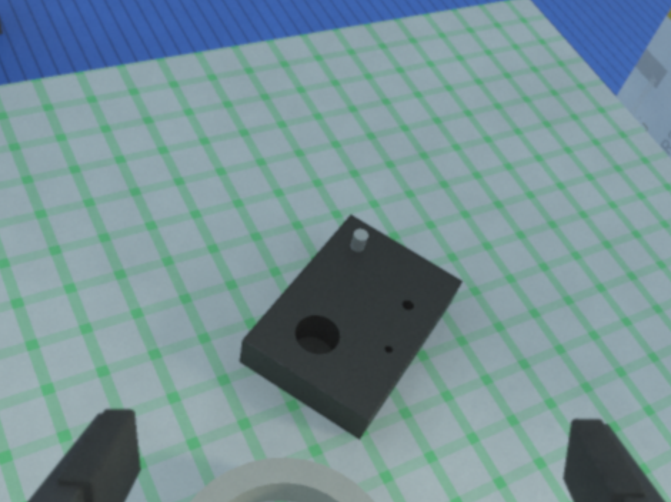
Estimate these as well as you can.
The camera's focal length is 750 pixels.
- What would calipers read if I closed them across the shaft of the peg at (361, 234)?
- 0.008 metres
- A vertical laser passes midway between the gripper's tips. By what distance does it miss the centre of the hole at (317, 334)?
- 0.130 metres
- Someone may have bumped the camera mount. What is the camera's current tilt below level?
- 51 deg
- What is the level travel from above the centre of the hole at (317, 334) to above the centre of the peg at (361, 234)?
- 0.063 metres
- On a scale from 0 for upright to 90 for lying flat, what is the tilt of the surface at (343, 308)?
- 90 deg
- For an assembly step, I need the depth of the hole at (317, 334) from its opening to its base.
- 0.022 metres
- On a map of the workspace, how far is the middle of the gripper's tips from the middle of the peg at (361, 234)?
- 0.192 metres
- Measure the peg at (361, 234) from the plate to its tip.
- 0.010 metres
